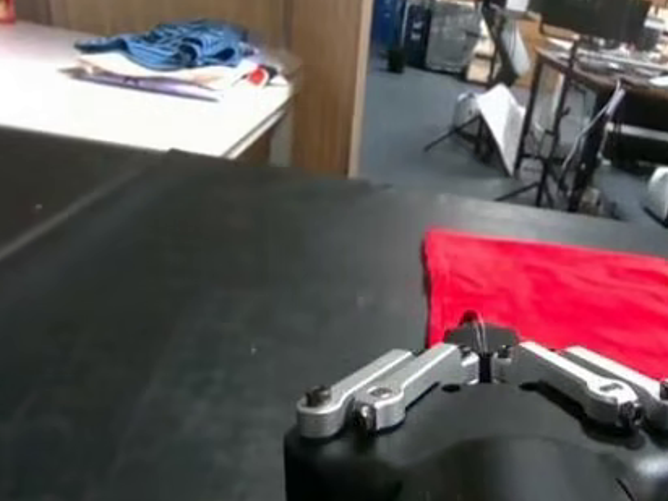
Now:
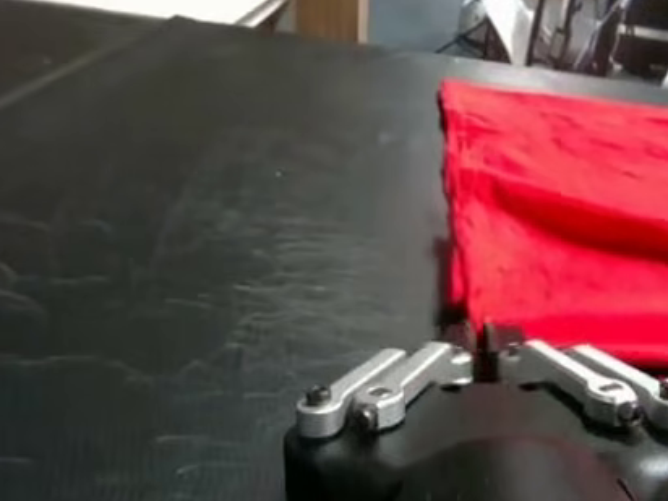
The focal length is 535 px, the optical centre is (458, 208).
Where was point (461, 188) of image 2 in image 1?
hidden
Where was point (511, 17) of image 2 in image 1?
[503, 114]
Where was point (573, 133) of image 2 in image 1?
[555, 293]
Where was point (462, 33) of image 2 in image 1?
[456, 126]
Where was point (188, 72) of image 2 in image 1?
[176, 218]
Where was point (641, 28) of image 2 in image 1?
[627, 126]
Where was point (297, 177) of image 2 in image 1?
[271, 354]
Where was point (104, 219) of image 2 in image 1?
[67, 417]
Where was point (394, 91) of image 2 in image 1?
[378, 239]
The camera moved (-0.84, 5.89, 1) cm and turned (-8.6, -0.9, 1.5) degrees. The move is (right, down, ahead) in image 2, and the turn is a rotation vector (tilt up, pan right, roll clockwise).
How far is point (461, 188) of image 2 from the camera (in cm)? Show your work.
In image 1: hidden, so can't triangulate
Depth by eye ≈ 31.2 cm
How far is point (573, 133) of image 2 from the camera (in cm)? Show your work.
In image 1: (555, 293)
Lens distortion: small
Without the rotation = (555, 293) rotated by (8.6, 0.9, -1.5) degrees = (564, 209)
Disparity in y = 209 - 133 = 76 px
Pixels from centre = 209 - 208 = 1 px
Depth = (focal length × move down - pixels from centre × move ahead) / disparity = (535 × 5.89 - 1 × 1) / 76 = (3151.15 - 1) / 76 = 3150.15 / 76 = 41.4 cm
